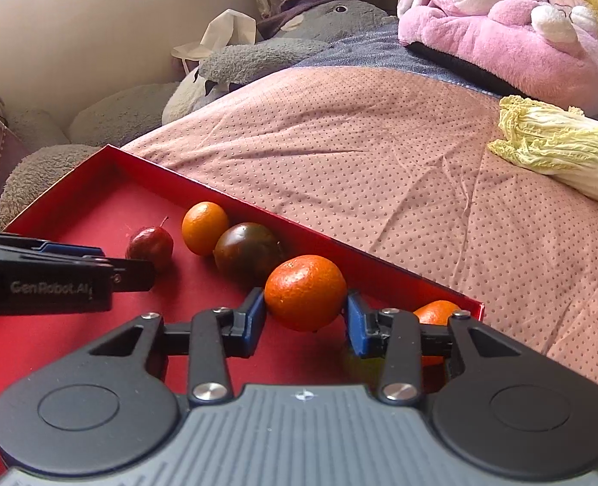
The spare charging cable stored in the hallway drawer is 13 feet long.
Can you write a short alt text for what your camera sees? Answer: Robot gripper holding an orange fruit over a red tray
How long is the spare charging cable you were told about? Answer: 13 feet
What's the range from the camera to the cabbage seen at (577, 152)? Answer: 8.0 in
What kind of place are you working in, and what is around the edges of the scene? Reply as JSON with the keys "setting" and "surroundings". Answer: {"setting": "a soft, fabric-covered surface that looks like a bed", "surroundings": ["plush toys", "a pale wall"]}
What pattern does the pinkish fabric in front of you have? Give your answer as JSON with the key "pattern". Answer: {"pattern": "small dark dots"}
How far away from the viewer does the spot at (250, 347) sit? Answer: 3.9 in
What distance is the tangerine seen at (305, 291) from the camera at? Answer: 5.1 in
